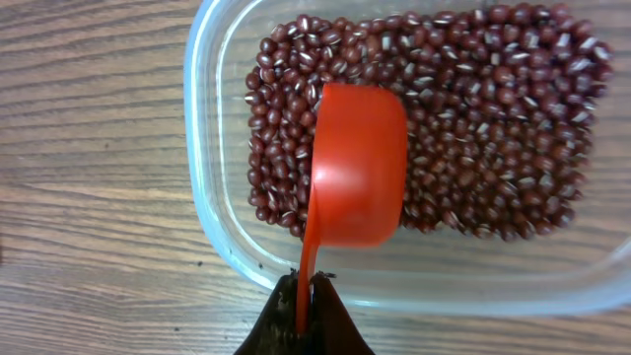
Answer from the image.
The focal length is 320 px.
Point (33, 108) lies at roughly 19.3 centimeters from the camera.
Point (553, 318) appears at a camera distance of 17.7 centimeters.
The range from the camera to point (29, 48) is 18.6 centimeters.
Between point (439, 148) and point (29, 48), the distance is 23.4 centimeters.
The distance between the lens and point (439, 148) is 13.2 centimeters.
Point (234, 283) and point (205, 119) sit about 10.0 centimeters from each other.
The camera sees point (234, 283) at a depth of 19.7 centimeters.
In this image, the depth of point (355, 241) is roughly 10.9 centimeters.
